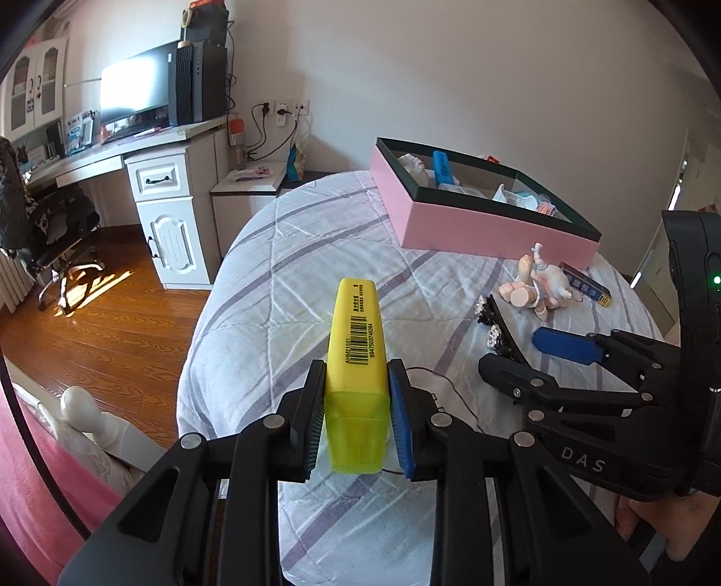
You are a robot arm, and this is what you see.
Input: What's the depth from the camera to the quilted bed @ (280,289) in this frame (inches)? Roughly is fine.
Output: 7 inches
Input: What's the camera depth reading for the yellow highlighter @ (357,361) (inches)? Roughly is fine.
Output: 4 inches
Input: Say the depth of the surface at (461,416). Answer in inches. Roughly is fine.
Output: 5 inches
